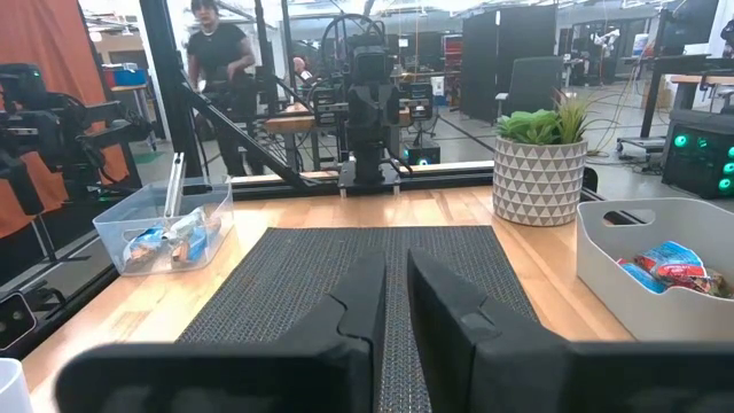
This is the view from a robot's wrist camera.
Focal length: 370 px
Question: I'd like the distance from the camera to the potted plant. A rough figure will do. Spell it out.
Answer: five hundred thirty-eight millimetres

Question: The potted plant — how long is it? A rough figure will do. Spell it out.
Answer: one hundred seventy-four millimetres

Question: Give me the depth of the white patterned pot. A rough figure will do. Spell it out.
Answer: five hundred thirty millimetres

Question: Estimate the camera's range to the pale grey opaque bin seen at (679, 314). A rough figure will do. Spell it out.
Answer: two hundred seventy-seven millimetres

